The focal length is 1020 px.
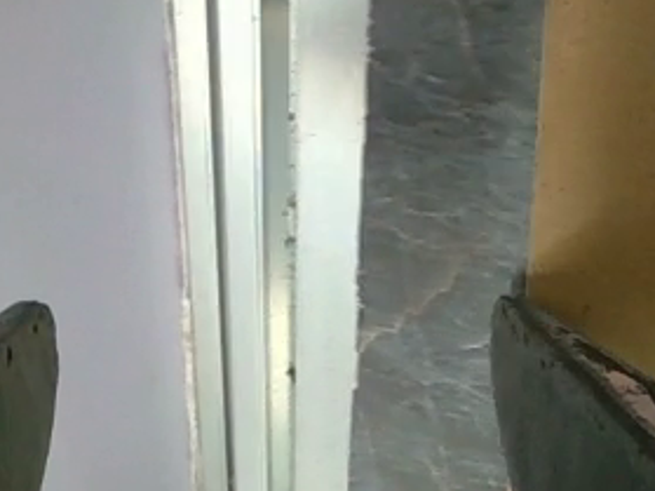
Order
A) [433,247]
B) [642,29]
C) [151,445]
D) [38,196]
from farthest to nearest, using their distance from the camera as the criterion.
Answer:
[151,445] → [38,196] → [433,247] → [642,29]

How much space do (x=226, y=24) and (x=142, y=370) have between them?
11.0cm

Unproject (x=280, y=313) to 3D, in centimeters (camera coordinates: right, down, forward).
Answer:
(-1.0, 1.4, 22.0)

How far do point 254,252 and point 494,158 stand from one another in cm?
9.4

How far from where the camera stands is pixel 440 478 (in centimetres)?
18.0

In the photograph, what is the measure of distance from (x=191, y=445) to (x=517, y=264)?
0.614ft

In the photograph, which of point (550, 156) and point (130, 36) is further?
point (130, 36)

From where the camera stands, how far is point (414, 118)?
14.6cm

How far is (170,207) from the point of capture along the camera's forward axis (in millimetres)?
264

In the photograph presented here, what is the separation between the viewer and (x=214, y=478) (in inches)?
12.37

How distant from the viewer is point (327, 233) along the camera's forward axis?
0.184 m

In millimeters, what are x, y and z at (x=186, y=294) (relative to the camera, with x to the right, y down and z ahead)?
(-39, 13, 281)

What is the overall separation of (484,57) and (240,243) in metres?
0.114

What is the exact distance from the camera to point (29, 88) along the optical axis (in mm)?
209

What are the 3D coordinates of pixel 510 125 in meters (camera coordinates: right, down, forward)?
(0.025, -0.016, 0.137)

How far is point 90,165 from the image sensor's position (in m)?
0.234

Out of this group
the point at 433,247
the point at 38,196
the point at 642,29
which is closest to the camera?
the point at 642,29

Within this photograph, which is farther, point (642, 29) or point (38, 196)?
point (38, 196)

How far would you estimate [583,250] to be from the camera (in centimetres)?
14.2

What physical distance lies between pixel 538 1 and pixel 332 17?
4.3cm

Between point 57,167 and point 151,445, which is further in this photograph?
point 151,445

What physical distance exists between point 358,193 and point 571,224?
39 millimetres

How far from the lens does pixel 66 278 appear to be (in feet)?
0.792
